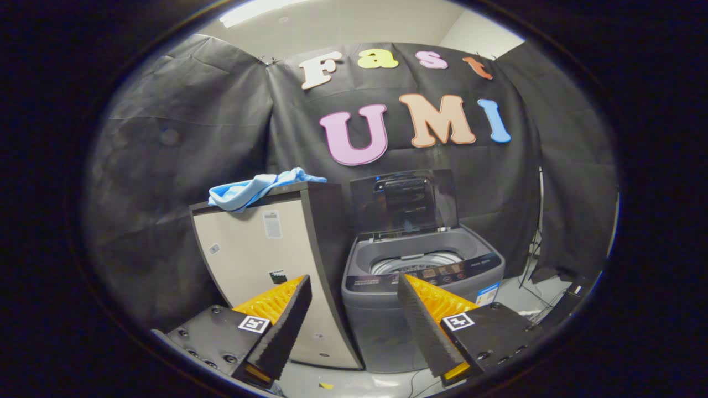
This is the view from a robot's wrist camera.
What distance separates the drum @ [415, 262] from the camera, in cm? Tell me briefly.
The drum @ [415, 262] has a depth from the camera of 52.9 centimetres.

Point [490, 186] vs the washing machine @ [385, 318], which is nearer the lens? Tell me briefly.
Between point [490, 186] and the washing machine @ [385, 318], the lens is nearest to the washing machine @ [385, 318].

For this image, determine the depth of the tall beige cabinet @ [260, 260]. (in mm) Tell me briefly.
Seen from the camera, the tall beige cabinet @ [260, 260] lies at a depth of 306 millimetres.

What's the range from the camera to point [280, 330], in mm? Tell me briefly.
Measured from the camera, point [280, 330] is 65 millimetres away.

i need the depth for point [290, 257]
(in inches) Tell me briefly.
Point [290, 257] is at a depth of 11.8 inches.

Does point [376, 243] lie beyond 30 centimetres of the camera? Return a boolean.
True

